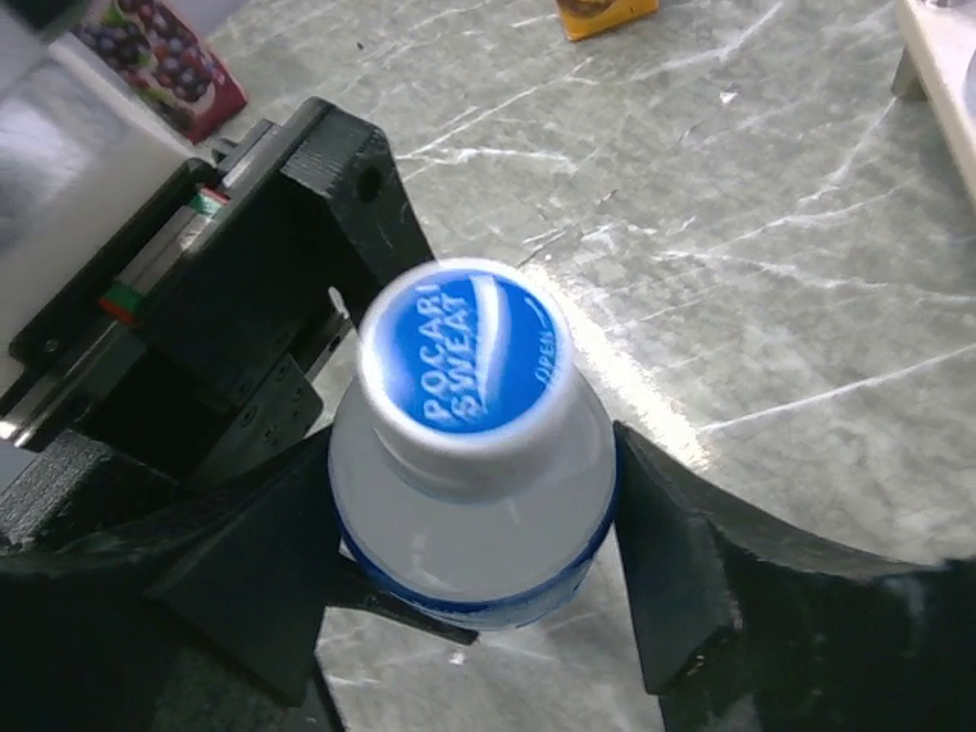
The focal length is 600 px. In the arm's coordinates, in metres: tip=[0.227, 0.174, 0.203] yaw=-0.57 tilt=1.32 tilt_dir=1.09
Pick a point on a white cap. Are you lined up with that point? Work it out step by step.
White cap: at (468, 374)
Going straight down, the gripper lands at: (614, 543)
Error right in the picture ≈ 0.025 m (measured in the arm's xy plane; from this camera angle, the point appears left of the landing spot)
Error up in the picture ≈ -0.013 m (measured in the arm's xy plane; from this camera angle, the point appears above the landing spot)
Picture right, in the arm's axes = (cos(yaw), sin(yaw)) = (cos(-0.57), sin(-0.57)) = (0.842, -0.540)
Picture up, in the arm's axes = (-sin(yaw), cos(yaw)) = (0.540, 0.842)
Move = error right × picture right + error up × picture up = 0.025 × (0.842, -0.540) + (-0.013) × (0.540, 0.842) = (0.014, -0.024) m
Target = tip + move = (0.227, 0.174) + (0.014, -0.024) = (0.241, 0.150) m
Distance to move = √(0.014² + (-0.024)²) = 0.028 m
Lined up (within 0.02 m)? 0.028 ≥ 0.02, so no
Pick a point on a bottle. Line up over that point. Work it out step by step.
Bottle: at (473, 458)
Going straight down, the gripper lands at: (614, 543)
Error right in the picture ≈ 0.025 m (measured in the arm's xy plane; from this camera angle, the point appears left of the landing spot)
Error up in the picture ≈ -0.023 m (measured in the arm's xy plane; from this camera angle, the point appears above the landing spot)
Picture right, in the arm's axes = (cos(yaw), sin(yaw)) = (cos(-0.57), sin(-0.57)) = (0.842, -0.540)
Picture up, in the arm's axes = (-sin(yaw), cos(yaw)) = (0.540, 0.842)
Move = error right × picture right + error up × picture up = 0.025 × (0.842, -0.540) + (-0.023) × (0.540, 0.842) = (0.009, -0.033) m
Target = tip + move = (0.227, 0.174) + (0.009, -0.033) = (0.236, 0.141) m
Distance to move = √(0.009² + (-0.033)²) = 0.034 m
Already lined up (within 0.02 m)? 0.034 ≥ 0.02, so no
